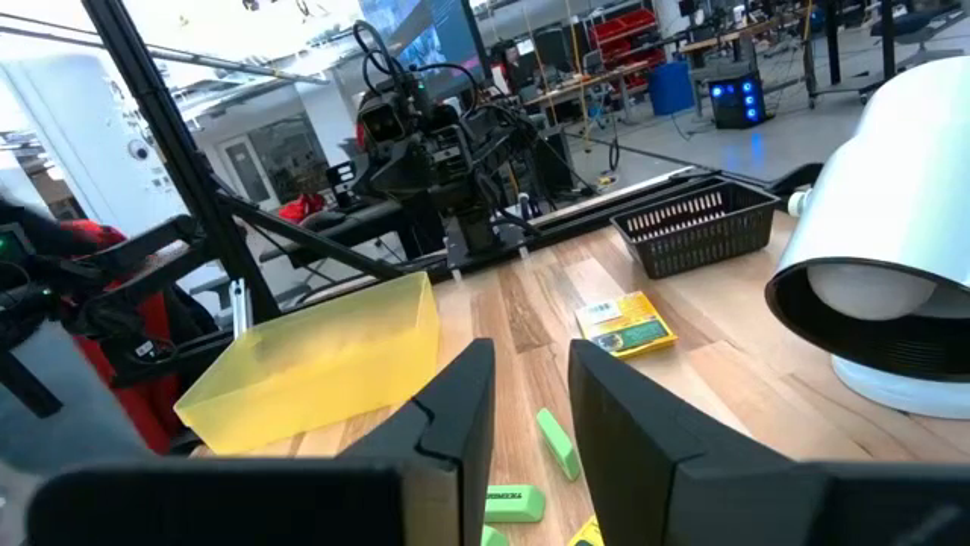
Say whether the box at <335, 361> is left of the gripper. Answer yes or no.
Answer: yes
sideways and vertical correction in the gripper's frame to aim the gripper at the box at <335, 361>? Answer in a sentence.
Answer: The alignment correction needed for the box at <335, 361> in the gripper's own frame is 0.152 metres left and 0.184 metres down.
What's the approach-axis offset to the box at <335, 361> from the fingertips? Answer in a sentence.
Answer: Depth-wise, along the approach, the box at <335, 361> lies in front of the fingers by 0.308 metres.
